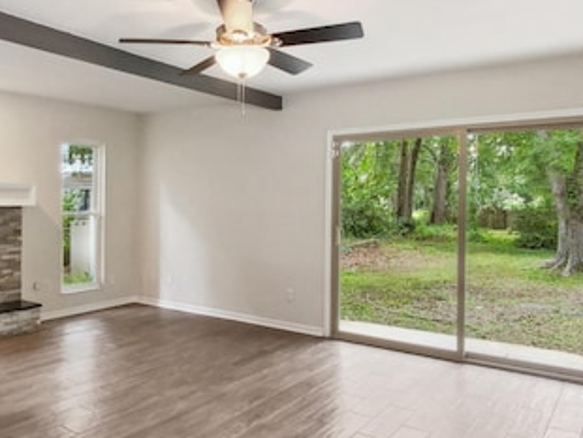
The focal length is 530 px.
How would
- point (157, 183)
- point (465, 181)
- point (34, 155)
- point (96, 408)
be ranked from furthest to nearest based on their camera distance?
point (157, 183), point (34, 155), point (465, 181), point (96, 408)

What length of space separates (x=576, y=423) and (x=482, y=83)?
2822 millimetres

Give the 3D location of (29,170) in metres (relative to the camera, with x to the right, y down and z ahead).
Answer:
(-3.03, -0.56, 5.81)

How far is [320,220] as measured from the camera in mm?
5688

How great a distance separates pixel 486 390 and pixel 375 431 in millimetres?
1281

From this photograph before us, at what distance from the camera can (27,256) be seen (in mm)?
5829

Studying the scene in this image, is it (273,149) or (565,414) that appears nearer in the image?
(565,414)

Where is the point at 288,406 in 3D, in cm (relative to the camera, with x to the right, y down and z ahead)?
(-4, 132, 370)

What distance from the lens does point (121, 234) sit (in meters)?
6.95

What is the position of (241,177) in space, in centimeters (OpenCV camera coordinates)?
(-62, -49, 625)

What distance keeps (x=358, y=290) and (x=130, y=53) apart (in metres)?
3.28

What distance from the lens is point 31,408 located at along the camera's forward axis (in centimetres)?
347

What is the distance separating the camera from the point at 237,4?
9.83ft

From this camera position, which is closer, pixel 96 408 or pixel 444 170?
pixel 96 408

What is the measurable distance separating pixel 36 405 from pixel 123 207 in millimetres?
3758

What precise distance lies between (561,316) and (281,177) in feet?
10.0

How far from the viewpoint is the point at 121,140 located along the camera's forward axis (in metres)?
6.86

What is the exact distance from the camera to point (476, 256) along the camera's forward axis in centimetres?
504

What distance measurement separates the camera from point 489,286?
5114mm

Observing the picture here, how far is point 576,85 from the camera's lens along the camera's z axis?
4.45m

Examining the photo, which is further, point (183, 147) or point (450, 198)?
point (183, 147)

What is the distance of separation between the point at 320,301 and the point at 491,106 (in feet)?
8.34

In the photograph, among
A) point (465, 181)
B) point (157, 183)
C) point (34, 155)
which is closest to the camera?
point (465, 181)
